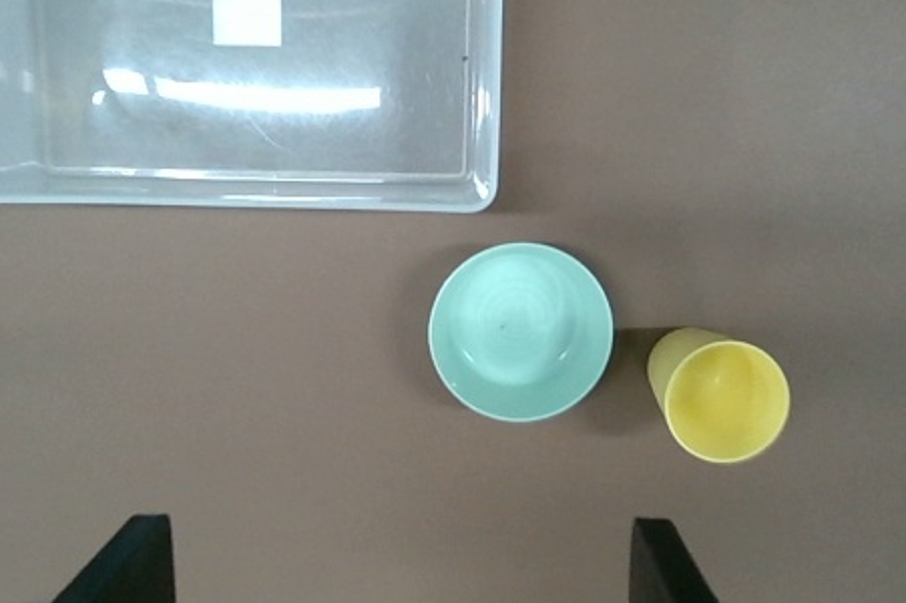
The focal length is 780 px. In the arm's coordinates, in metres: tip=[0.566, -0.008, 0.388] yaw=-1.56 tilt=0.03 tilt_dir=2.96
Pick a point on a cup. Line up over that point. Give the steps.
Cup: pixel (720, 398)
Going straight down, the gripper lands at: (438, 300)
Gap right in the image ≈ 0.187 m
Gap up in the image ≈ -0.067 m
Image right, in the arm's axes = (cos(yaw), sin(yaw)) = (cos(-1.56), sin(-1.56)) = (0.011, -1.000)
Image up, in the arm's axes = (-sin(yaw), cos(yaw)) = (1.000, 0.011)
Move = gap right × image right + gap up × image up = 0.187 × (0.011, -1.000) + (-0.067) × (1.000, 0.011) = (-0.065, -0.188) m
Target = tip + move = (0.566, -0.008) + (-0.065, -0.188) = (0.501, -0.196) m
Length of the move = √((-0.065)² + (-0.188)²) = 0.199 m
Lined up before moving (within 0.02 m)? 0.199 ≥ 0.02, so no
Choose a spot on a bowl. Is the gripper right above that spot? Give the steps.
Bowl: pixel (521, 330)
Going straight down, the gripper lands at: (438, 300)
Gap right in the image ≈ 0.057 m
Gap up in the image ≈ -0.025 m
Image right, in the arm's axes = (cos(yaw), sin(yaw)) = (cos(-1.56), sin(-1.56)) = (0.011, -1.000)
Image up, in the arm's axes = (-sin(yaw), cos(yaw)) = (1.000, 0.011)
Move = gap right × image right + gap up × image up = 0.057 × (0.011, -1.000) + (-0.025) × (1.000, 0.011) = (-0.024, -0.057) m
Target = tip + move = (0.566, -0.008) + (-0.024, -0.057) = (0.542, -0.065) m
Length of the move = √((-0.024)² + (-0.057)²) = 0.062 m
Lined up (within 0.02 m)? 0.062 ≥ 0.02, so no
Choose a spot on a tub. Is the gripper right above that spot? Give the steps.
Tub: pixel (205, 1)
Going straight down, the gripper lands at: (438, 300)
Gap right in the image ≈ -0.151 m
Gap up in the image ≈ 0.202 m
Image right, in the arm's axes = (cos(yaw), sin(yaw)) = (cos(-1.56), sin(-1.56)) = (0.011, -1.000)
Image up, in the arm's axes = (-sin(yaw), cos(yaw)) = (1.000, 0.011)
Move = gap right × image right + gap up × image up = -0.151 × (0.011, -1.000) + 0.202 × (1.000, 0.011) = (0.200, 0.153) m
Target = tip + move = (0.566, -0.008) + (0.200, 0.153) = (0.766, 0.145) m
Length of the move = √(0.200² + 0.153²) = 0.252 m
Lined up (within 0.02 m)? 0.252 ≥ 0.02, so no
